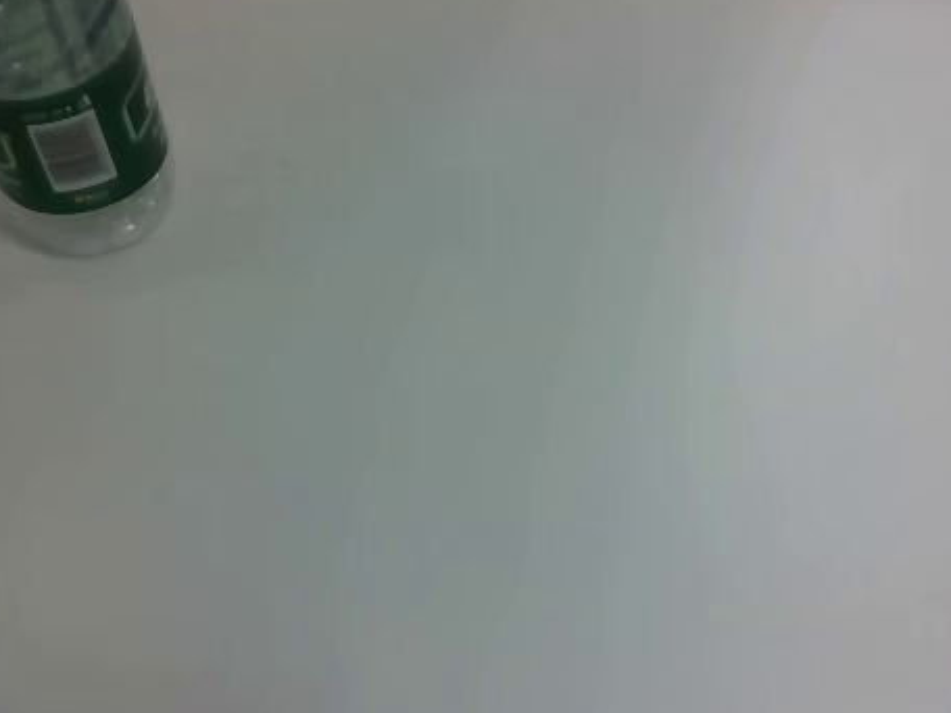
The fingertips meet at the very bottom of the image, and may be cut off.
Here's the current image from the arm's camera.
Forward distance along the gripper's pointing direction, fingertips to the bottle in centimetres?
Answer:
27.2
Give me the in-plane correction for aiming the gripper at the bottle. In centimetres, please.
Answer:
left: 12.1, up: 2.9
Distance of the green label from the gripper fingertips in centimetres?
Answer:
31.2
